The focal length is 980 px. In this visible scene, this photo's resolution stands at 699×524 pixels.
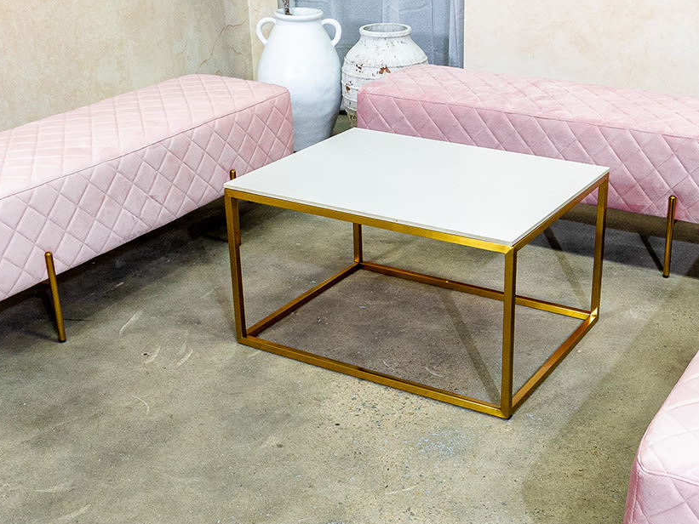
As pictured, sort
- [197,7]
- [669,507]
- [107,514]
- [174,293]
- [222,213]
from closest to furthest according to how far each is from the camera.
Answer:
[669,507] < [107,514] < [174,293] < [222,213] < [197,7]

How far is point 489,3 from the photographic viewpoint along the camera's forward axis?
3.65 metres

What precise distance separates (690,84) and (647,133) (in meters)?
0.85

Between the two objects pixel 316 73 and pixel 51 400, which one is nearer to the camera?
pixel 51 400

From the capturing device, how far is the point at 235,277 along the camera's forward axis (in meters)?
2.42

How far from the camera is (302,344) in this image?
8.11 ft

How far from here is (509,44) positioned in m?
3.67

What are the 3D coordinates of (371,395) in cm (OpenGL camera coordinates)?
(5, -31, -223)

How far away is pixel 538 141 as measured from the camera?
113 inches

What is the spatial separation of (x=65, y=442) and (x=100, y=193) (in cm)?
72

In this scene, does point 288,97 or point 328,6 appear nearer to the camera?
point 288,97

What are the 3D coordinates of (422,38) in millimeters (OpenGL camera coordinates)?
(305, 927, -4057)

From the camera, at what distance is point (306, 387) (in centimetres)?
228

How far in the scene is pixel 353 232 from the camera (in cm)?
296

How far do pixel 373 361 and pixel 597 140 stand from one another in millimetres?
944

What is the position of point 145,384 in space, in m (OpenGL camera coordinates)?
(-0.48, -0.29, -2.32)

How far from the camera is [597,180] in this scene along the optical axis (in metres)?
2.35

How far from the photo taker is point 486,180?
2365mm

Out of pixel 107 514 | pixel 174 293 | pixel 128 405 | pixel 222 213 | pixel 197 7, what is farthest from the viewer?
pixel 197 7

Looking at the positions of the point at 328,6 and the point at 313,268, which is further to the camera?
the point at 328,6

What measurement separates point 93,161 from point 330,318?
2.39 ft

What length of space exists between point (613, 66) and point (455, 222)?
1.68 metres

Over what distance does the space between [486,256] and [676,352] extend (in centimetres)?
76
